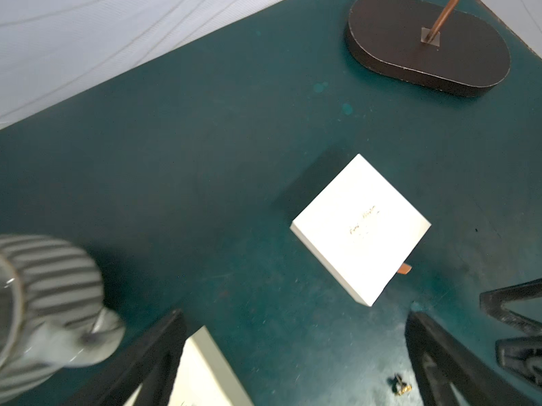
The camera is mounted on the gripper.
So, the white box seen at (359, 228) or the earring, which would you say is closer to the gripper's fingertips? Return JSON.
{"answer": "white box"}
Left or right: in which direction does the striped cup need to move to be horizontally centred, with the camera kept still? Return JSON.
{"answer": "right"}
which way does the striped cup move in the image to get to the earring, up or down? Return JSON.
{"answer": "down"}
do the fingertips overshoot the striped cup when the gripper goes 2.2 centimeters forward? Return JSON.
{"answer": false}
